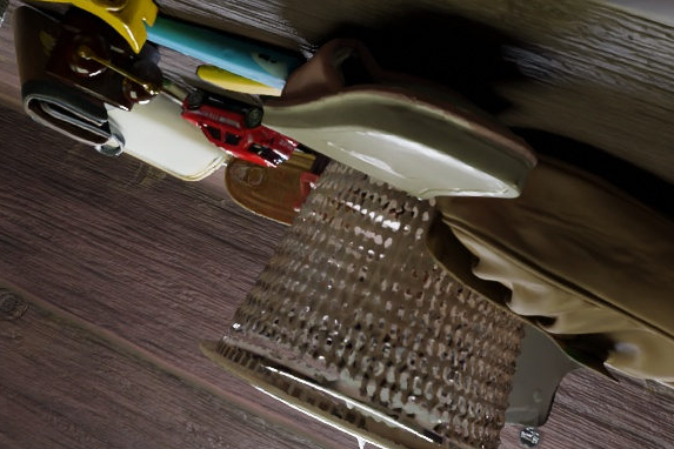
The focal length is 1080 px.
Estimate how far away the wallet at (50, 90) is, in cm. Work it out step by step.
Edges: (18, 7), (97, 147)
Real size parallel to the image plane ~ 13.6 cm
Apparent size = sqrt((97 - 18)**2 + (147 - 7)**2) = 161 px
Depth = focal length * real size / apparent size = 1080 * 13.6 / 161 = 91.2 cm
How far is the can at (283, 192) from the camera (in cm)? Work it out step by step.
Edges: (224, 169), (324, 169)
Real size parallel to the image plane ~ 10.1 cm
Apparent size = 324 - 224 = 100 px
Depth = focal length * real size / apparent size = 1080 * 10.1 / 100 = 109.1 cm
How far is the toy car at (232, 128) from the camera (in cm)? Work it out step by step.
Edges: (188, 94), (288, 160)
Real size parallel to the image plane ~ 10.6 cm
Apparent size = sqrt((288 - 188)**2 + (160 - 94)**2) = 120 px
Depth = focal length * real size / apparent size = 1080 * 10.6 / 120 = 95.4 cm
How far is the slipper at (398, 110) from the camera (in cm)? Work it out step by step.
Edges: (291, 75), (521, 190)
Real size parallel to the image plane ~ 13.0 cm
Apparent size = sqrt((521 - 291)**2 + (190 - 75)**2) = 257 px
Depth = focal length * real size / apparent size = 1080 * 13.0 / 257 = 54.6 cm
